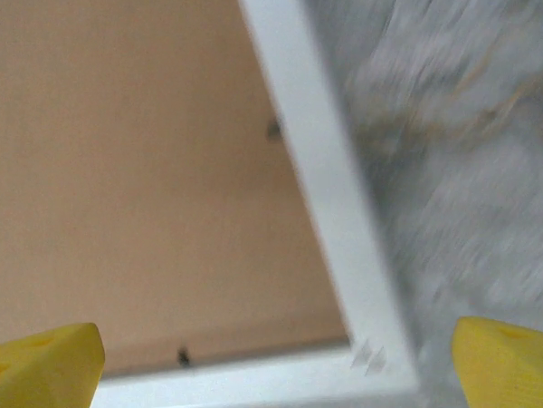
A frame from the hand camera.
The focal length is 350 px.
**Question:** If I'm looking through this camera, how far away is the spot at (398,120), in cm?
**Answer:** About 12.9 cm

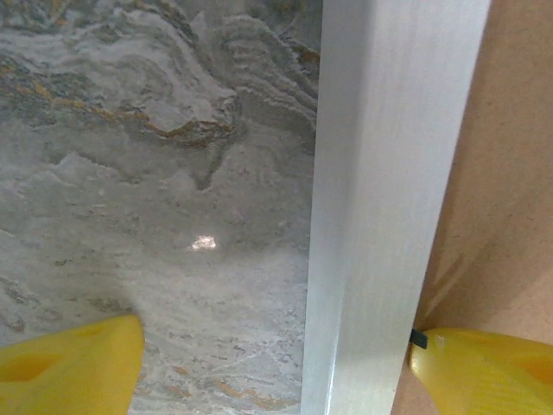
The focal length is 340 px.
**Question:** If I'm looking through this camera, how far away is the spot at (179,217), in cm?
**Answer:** About 8.2 cm

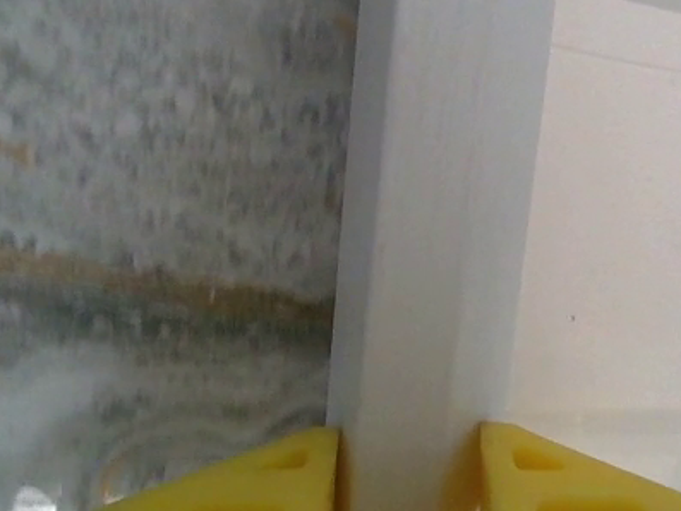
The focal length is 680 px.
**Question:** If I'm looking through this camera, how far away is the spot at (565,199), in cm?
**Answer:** About 9.7 cm

